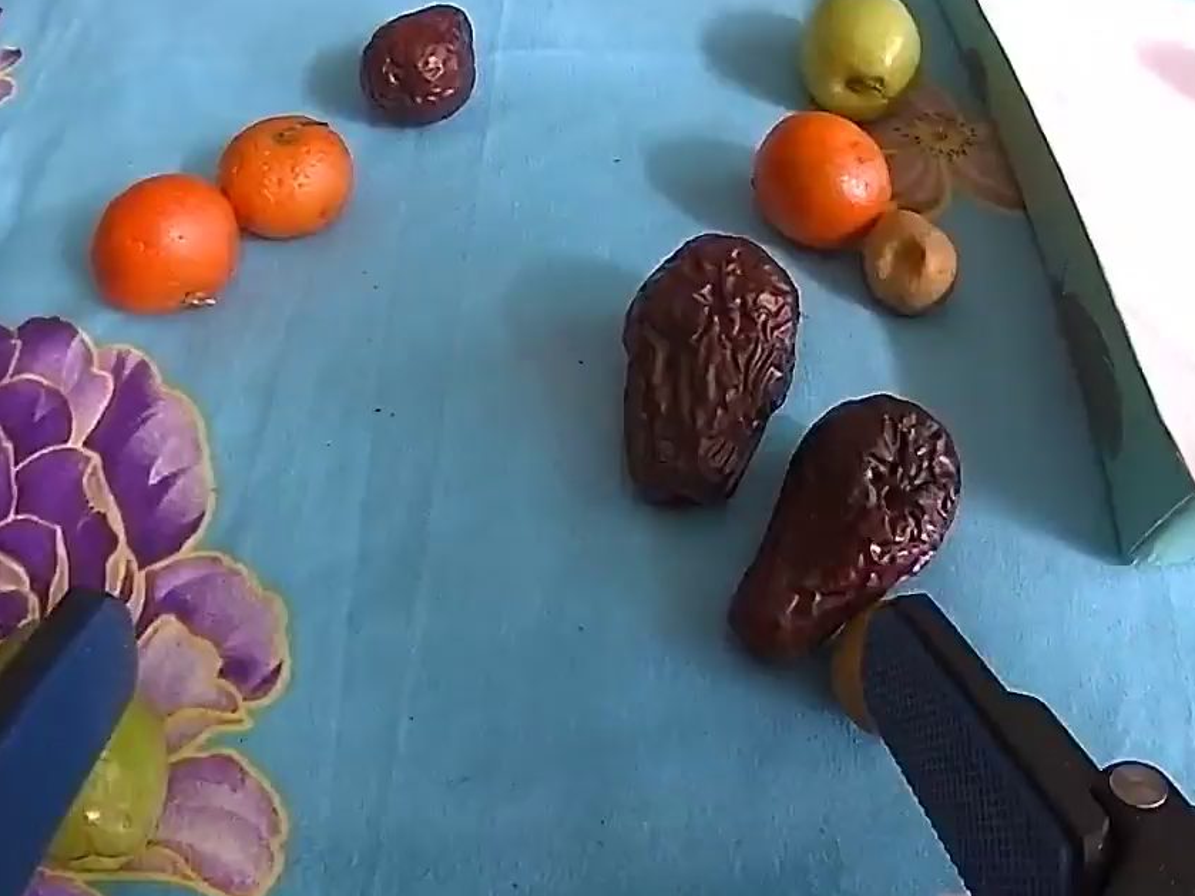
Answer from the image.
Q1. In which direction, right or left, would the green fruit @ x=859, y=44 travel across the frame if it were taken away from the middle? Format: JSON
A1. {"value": "right"}

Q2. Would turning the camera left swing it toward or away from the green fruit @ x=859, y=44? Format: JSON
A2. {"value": "away from"}

